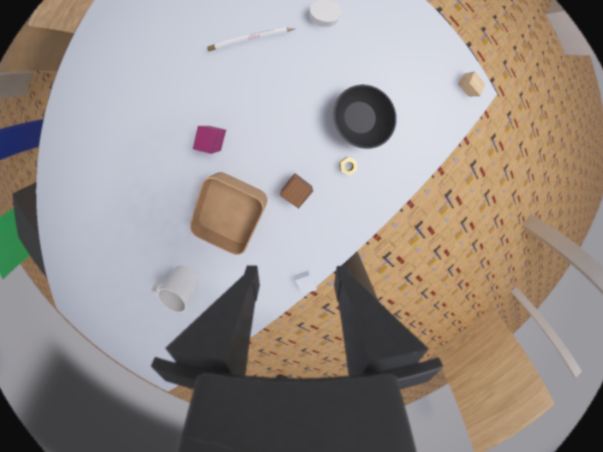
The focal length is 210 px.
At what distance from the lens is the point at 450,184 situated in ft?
3.15

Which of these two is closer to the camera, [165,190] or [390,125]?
[390,125]

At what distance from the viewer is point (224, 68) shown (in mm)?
257

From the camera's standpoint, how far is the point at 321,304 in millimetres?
1300

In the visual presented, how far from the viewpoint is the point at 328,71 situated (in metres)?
0.27

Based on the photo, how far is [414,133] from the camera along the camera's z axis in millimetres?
307

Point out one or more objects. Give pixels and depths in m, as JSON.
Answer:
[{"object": "block", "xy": [296, 191], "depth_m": 0.314}, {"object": "mug", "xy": [179, 284], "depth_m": 0.369}, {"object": "nut", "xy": [351, 169], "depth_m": 0.328}, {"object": "tray", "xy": [227, 212], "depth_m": 0.362}, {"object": "bowl", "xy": [365, 116], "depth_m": 0.294}, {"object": "pencil", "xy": [248, 38], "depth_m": 0.229}]

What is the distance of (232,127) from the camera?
0.30 m

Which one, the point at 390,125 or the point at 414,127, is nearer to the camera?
the point at 390,125

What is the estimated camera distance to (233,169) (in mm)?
332

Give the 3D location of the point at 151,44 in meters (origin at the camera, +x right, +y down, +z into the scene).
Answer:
(-0.276, -0.336, 0.214)

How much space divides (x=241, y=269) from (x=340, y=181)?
26.1 centimetres

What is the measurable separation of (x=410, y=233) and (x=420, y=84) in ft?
3.15

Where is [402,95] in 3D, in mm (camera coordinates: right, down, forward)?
(169, -217, 278)

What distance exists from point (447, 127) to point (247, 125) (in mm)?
355

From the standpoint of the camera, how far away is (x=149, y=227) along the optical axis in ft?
1.23

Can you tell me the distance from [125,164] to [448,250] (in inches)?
62.37

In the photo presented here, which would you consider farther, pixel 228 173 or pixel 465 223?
pixel 465 223
